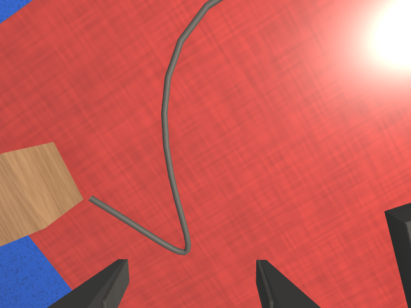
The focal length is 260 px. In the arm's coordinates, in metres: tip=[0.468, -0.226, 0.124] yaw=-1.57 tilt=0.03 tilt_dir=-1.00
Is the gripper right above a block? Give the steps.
Block: at (33, 191)
Going straight down, the gripper lands at: (197, 194)
Offset right in the picture ≈ -0.122 m
Offset up in the picture ≈ 0.022 m
Picture right, in the arm's axes = (cos(yaw), sin(yaw)) = (cos(-1.57), sin(-1.57)) = (0.001, -1.000)
Picture up, in the arm's axes = (-sin(yaw), cos(yaw)) = (1.000, 0.001)
Move = offset right × picture right + offset up × picture up = -0.122 × (0.001, -1.000) + 0.022 × (1.000, 0.001) = (0.022, 0.122) m
Goal = tip + move = (0.468, -0.226) + (0.022, 0.122) = (0.490, -0.104) m
Distance to move = √(0.022² + 0.122²) = 0.124 m
Lined up (within 0.02 m)? 0.124 ≥ 0.02, so no
